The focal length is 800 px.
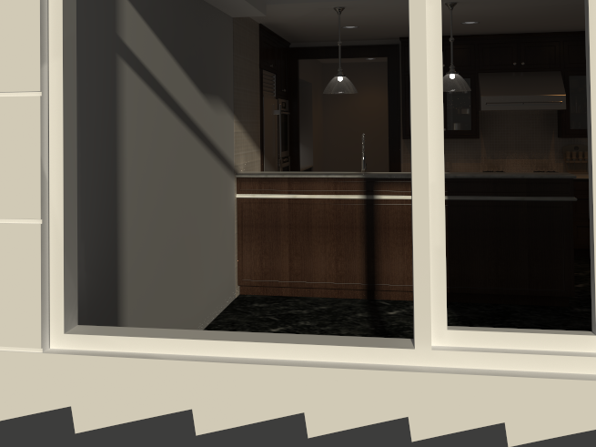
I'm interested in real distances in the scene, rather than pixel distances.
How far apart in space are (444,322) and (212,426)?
1.00 metres

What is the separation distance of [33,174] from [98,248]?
2.71 ft

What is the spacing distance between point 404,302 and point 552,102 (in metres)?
3.61

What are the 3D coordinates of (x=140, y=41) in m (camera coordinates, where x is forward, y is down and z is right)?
(4.56, -1.06, -0.92)

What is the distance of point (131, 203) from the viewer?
4.50 m

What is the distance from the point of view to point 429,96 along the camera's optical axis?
126 inches

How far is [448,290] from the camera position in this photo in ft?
23.2

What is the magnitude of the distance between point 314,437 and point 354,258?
395 cm

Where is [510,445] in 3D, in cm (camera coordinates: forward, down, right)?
(318, 80, 77)

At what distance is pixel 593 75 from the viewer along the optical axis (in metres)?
3.12

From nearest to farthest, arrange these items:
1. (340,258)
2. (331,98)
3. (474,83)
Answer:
1. (340,258)
2. (474,83)
3. (331,98)

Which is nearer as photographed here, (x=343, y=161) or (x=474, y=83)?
(x=474, y=83)

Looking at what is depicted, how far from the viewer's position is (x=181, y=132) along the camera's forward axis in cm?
545

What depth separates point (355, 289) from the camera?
7.27 m

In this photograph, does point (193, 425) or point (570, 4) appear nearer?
point (193, 425)

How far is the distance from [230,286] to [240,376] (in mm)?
3802

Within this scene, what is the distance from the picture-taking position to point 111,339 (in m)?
3.41

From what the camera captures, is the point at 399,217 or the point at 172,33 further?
the point at 399,217

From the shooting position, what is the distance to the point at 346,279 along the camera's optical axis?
7.19 m

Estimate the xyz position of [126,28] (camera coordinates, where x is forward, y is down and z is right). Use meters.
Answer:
(4.31, -1.07, -0.95)

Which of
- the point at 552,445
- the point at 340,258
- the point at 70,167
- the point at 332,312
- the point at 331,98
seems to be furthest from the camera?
the point at 331,98

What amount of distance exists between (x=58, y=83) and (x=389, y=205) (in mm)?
4185

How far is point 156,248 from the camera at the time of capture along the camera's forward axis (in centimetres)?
496
